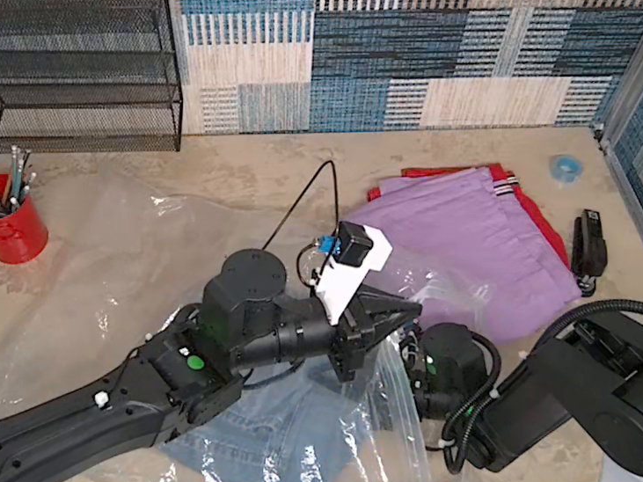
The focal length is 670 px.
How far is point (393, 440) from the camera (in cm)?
69.4
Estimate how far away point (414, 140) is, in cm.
123.5
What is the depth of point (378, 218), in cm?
105.2
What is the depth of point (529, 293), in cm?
93.7
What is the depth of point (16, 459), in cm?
46.1
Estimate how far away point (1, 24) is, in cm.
107.2
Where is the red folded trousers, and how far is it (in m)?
(500, 177), 1.112 m
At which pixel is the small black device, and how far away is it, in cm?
(588, 261), 100.1 cm
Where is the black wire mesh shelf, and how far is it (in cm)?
(54, 51), 111.8 cm
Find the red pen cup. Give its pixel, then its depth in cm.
(15, 234), 101.5 cm
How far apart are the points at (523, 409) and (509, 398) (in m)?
0.018
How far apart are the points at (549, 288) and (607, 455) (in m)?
0.427
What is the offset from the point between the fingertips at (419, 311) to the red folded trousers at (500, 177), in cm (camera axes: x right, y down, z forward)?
23.6, -15.4, 43.4
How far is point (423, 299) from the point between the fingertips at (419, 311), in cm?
1.3
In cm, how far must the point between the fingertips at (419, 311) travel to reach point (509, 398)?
12.2
